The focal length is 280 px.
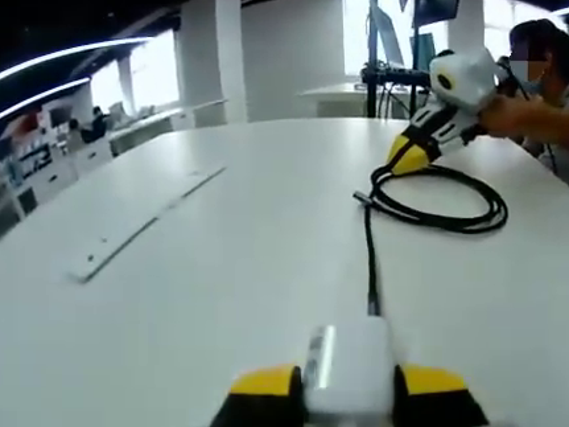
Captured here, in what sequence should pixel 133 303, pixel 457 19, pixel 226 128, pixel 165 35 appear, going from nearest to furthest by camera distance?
1. pixel 133 303
2. pixel 226 128
3. pixel 457 19
4. pixel 165 35

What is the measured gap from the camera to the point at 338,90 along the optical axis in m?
2.118

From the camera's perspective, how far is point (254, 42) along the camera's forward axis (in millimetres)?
4717

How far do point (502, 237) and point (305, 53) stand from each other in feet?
17.068

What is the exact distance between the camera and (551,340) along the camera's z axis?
9.6 centimetres

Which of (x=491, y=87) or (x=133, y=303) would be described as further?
(x=491, y=87)

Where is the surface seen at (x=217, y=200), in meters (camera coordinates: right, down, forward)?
(-0.085, -0.017, 0.344)

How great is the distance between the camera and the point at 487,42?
10.320 feet

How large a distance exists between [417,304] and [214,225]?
211 mm

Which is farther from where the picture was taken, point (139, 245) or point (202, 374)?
point (139, 245)

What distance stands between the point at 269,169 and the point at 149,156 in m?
0.455

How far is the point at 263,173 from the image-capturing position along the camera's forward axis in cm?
40.2

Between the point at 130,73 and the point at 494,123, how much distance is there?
6.925 m

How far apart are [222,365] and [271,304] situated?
2.12 inches

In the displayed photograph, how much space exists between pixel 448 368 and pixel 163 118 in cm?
313.5

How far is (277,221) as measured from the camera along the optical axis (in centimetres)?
27.4

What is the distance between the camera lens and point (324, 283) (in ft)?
0.615

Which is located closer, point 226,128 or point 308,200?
point 308,200

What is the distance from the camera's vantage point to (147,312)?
18.5 centimetres

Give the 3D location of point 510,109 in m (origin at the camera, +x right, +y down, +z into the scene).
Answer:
(0.279, -0.147, 0.253)

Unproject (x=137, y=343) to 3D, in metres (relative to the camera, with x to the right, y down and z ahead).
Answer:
(-0.107, 0.084, 0.160)

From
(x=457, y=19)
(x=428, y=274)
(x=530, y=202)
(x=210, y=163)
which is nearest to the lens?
(x=428, y=274)

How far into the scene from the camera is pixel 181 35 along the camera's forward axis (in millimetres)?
3903
